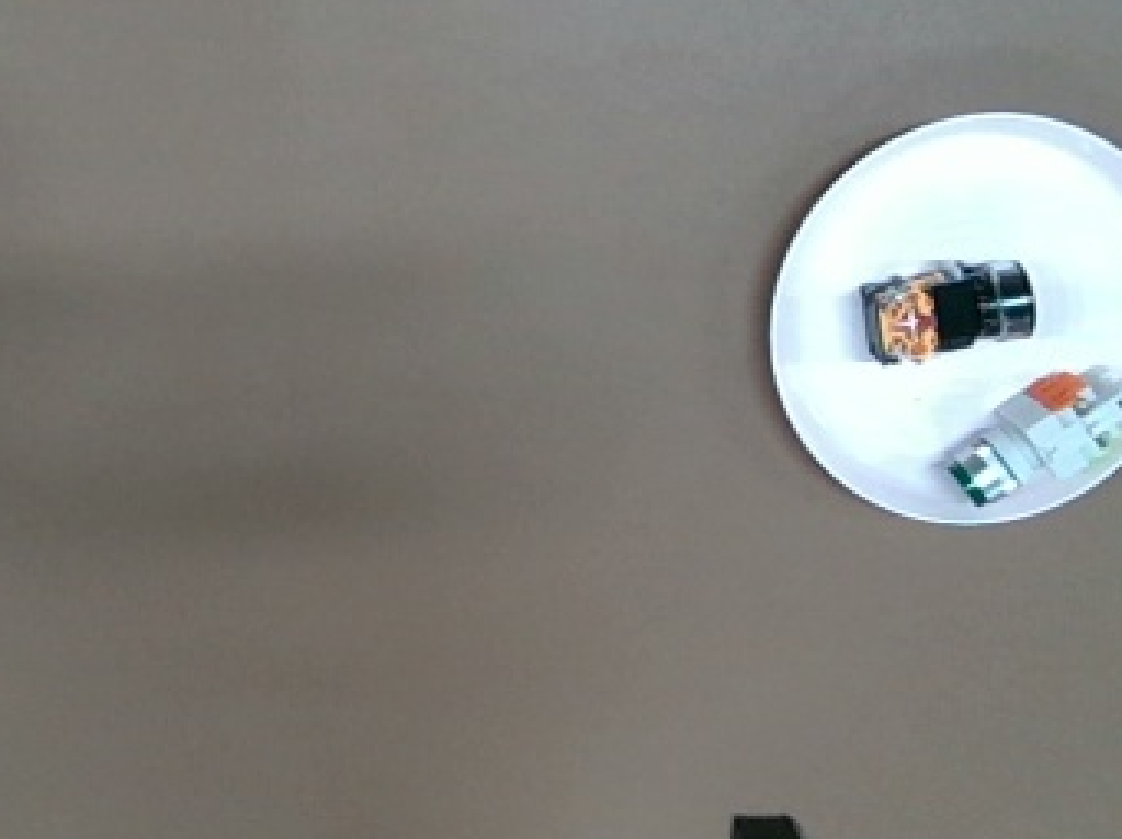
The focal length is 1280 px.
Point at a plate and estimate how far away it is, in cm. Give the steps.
Position in the image: (992, 185)
Opposite edges: (983, 113), (983, 524)
Span in the image = 524 - 113 = 411 px
Physical span ~ 18.3 cm
Distance = focal length * physical span / span in the image = 1280 * 18.3 / 411 = 57.0 cm
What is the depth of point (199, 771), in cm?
64.8
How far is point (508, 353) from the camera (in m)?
0.59
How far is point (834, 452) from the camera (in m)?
0.58
